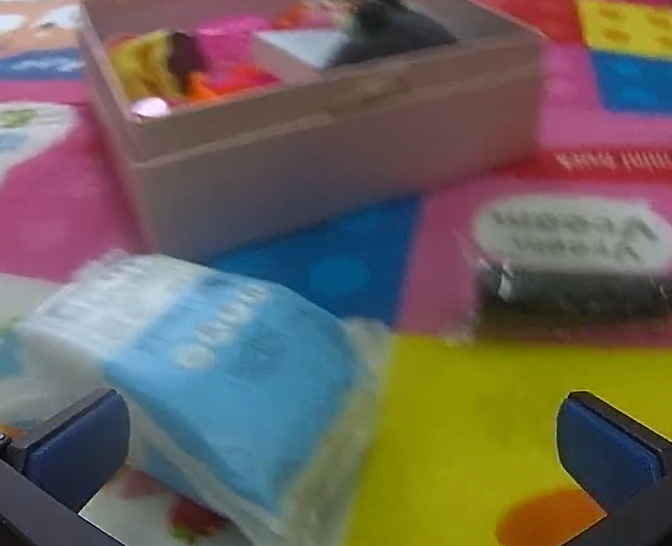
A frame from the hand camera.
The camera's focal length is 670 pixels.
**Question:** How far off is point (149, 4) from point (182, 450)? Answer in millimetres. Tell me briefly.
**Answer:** Taking depth into account, point (182, 450) and point (149, 4) are 315 mm apart.

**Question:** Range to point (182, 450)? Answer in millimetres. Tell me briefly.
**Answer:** Point (182, 450) lies at roughly 159 mm from the camera.

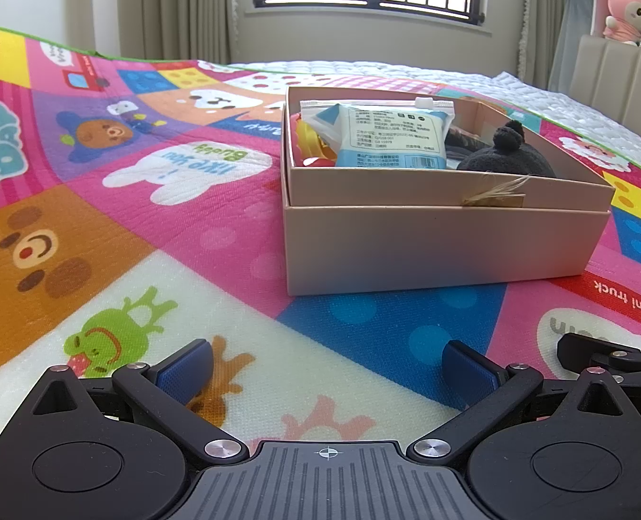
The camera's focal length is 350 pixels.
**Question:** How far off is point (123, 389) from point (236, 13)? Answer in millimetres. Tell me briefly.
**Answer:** Taking depth into account, point (236, 13) and point (123, 389) are 2109 mm apart.

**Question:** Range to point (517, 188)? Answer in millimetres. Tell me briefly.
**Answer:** Point (517, 188) lies at roughly 152 mm from the camera.

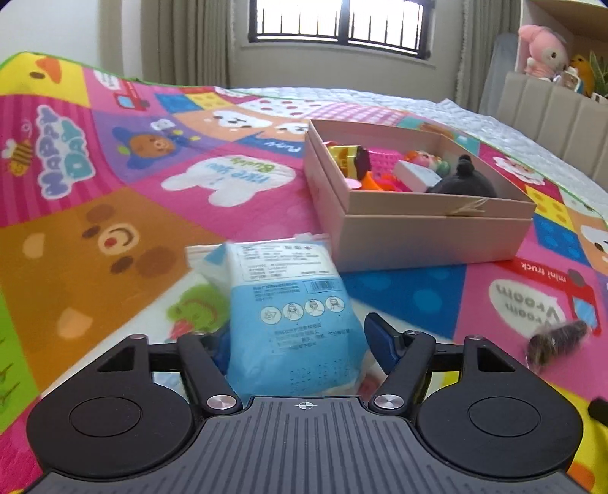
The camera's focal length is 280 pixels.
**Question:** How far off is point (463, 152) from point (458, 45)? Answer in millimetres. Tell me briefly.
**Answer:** Taking depth into account, point (458, 45) and point (463, 152) are 2231 mm apart.

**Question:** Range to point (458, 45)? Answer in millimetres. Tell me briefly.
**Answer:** Point (458, 45) lies at roughly 1585 mm from the camera.

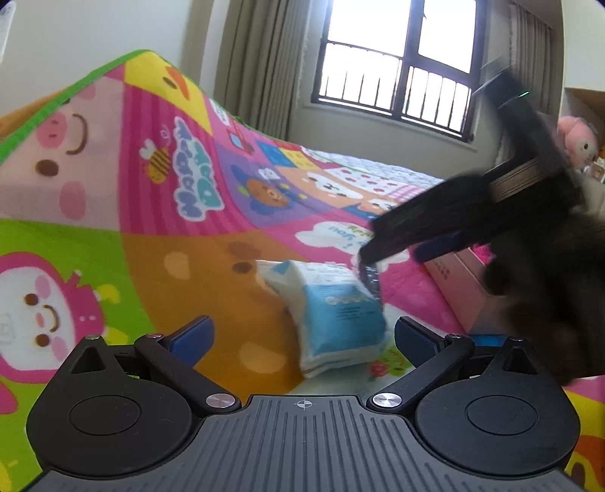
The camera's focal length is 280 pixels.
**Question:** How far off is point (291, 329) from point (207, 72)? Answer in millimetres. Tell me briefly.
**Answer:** Taking depth into account, point (207, 72) and point (291, 329) are 1485 mm apart.

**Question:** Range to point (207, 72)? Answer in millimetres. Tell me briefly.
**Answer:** Point (207, 72) lies at roughly 1217 mm from the camera.

